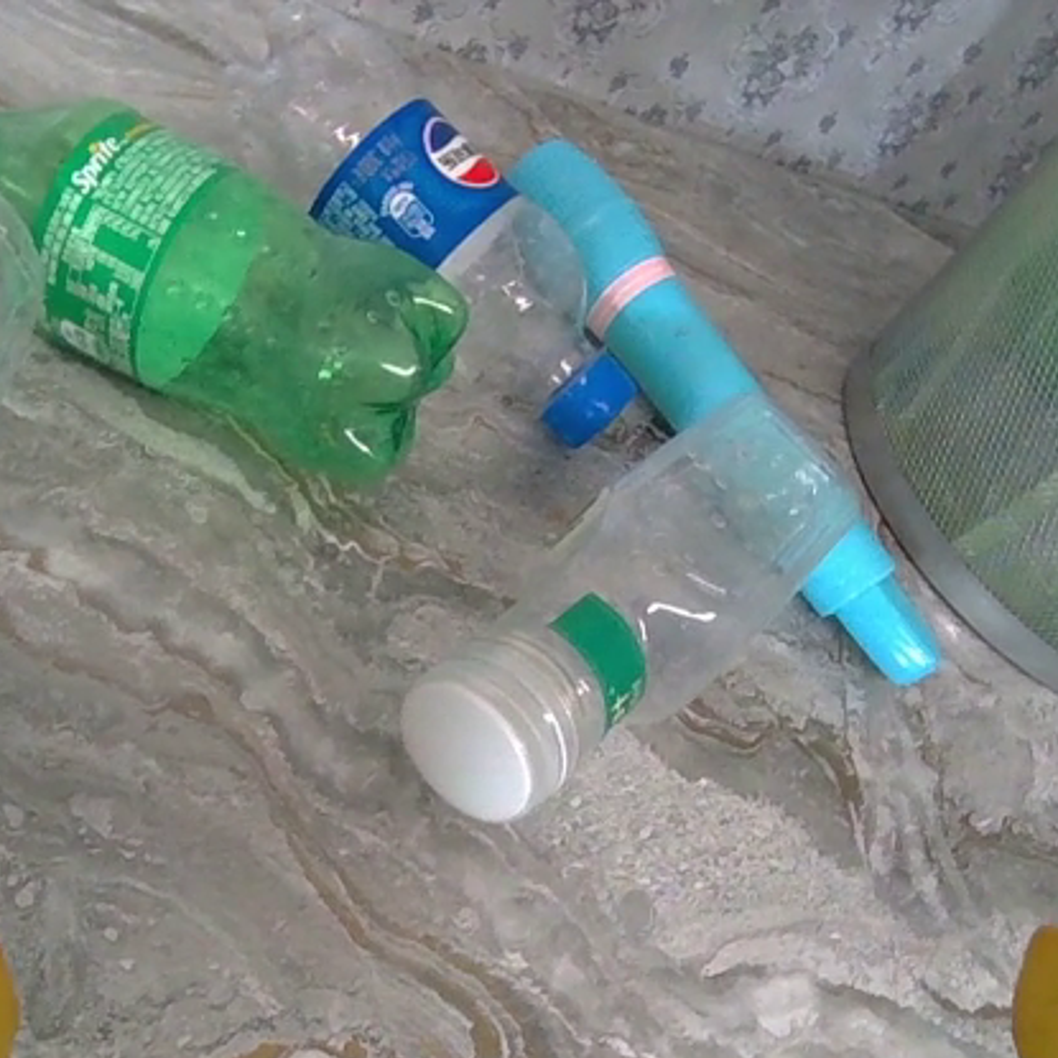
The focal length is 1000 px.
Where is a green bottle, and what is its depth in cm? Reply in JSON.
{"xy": [215, 281], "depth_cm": 23.8}
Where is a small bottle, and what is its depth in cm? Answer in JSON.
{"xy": [432, 174], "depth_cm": 29.6}
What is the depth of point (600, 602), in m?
0.246
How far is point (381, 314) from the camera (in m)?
0.241
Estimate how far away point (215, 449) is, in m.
0.277
